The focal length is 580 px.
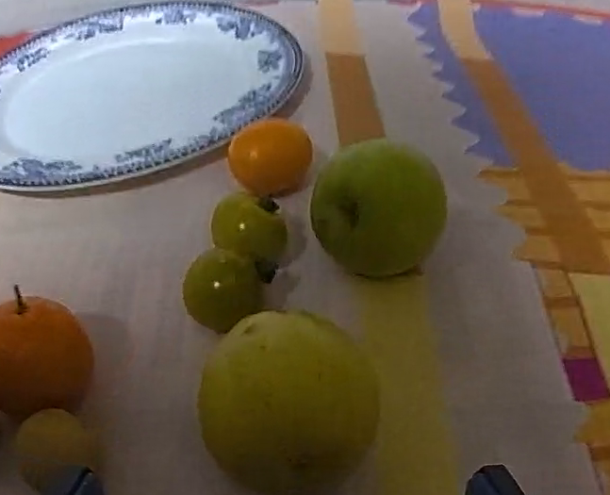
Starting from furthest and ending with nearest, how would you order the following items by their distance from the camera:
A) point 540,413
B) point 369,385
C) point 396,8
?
point 396,8 > point 540,413 > point 369,385

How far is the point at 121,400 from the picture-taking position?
0.593 ft

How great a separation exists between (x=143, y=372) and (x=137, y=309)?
0.029m

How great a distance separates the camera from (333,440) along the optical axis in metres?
0.135

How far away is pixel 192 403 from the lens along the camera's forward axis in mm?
180

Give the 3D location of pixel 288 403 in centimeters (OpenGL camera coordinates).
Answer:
(-0.4, -3.7, -13.4)

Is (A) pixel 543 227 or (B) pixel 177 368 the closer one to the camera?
(B) pixel 177 368

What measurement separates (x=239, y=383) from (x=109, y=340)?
0.266ft

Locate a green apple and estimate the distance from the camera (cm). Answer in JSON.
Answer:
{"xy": [378, 219], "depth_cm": 19.5}

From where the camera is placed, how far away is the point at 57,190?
0.263 m

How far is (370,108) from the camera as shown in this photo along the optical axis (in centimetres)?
31.1

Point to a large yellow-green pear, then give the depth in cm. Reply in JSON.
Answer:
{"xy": [288, 403], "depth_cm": 13.4}

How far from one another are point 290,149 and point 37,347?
0.132m

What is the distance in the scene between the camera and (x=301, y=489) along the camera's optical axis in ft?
0.469

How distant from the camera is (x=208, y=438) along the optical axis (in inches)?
5.65

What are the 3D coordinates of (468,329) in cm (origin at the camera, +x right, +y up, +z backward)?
(5.9, -2.9, -20.2)

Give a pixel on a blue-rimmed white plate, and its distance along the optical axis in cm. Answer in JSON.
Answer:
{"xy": [126, 108], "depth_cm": 31.2}

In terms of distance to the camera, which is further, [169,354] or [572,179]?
[572,179]

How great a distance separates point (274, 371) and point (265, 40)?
0.270 meters

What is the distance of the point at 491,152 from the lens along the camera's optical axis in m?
0.283
